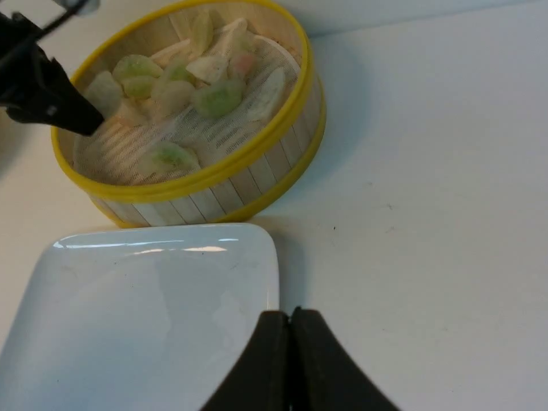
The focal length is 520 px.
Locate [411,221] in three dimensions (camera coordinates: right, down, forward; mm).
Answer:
(108, 12, 405)

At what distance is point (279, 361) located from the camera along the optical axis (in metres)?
0.090

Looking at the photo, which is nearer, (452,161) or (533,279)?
(533,279)

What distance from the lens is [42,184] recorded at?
1.870 feet

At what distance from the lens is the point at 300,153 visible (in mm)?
454

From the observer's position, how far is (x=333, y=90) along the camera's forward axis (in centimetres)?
51.7

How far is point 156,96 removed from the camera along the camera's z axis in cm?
52.5

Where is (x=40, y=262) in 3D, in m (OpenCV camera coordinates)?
(-0.213, 0.052, 0.473)

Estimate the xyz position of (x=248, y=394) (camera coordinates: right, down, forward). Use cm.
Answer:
(-0.4, 2.9, 8.0)

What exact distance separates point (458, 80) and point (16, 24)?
0.365m

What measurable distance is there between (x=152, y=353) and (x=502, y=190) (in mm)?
297

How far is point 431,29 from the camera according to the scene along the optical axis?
52.4 centimetres

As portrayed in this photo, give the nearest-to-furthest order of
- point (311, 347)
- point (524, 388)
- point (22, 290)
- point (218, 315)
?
point (311, 347) < point (524, 388) < point (218, 315) < point (22, 290)

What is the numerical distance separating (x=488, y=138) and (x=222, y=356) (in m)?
0.275

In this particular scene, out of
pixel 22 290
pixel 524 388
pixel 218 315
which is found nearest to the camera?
pixel 524 388

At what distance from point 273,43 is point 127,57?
158 millimetres

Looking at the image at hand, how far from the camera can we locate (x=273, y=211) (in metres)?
0.452

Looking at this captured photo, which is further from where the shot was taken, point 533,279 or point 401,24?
point 401,24

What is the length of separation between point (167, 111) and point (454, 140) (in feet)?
0.890

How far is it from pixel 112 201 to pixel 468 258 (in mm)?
289

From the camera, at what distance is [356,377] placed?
0.085 meters

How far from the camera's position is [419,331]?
35.3 cm

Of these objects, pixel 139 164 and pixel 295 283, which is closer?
pixel 295 283
